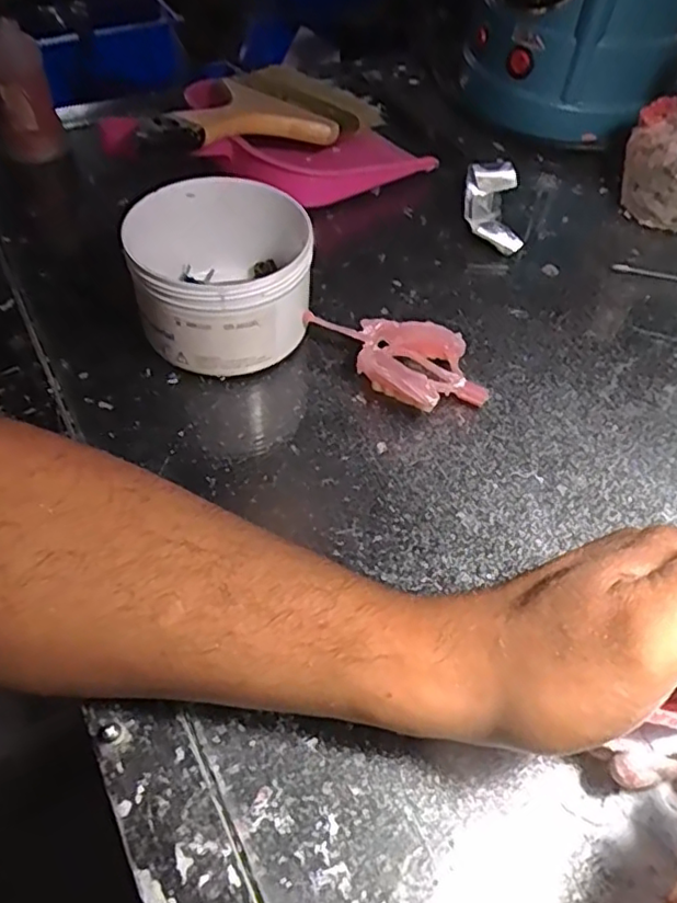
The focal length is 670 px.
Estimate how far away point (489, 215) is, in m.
0.431
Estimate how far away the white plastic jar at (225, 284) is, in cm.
35.0
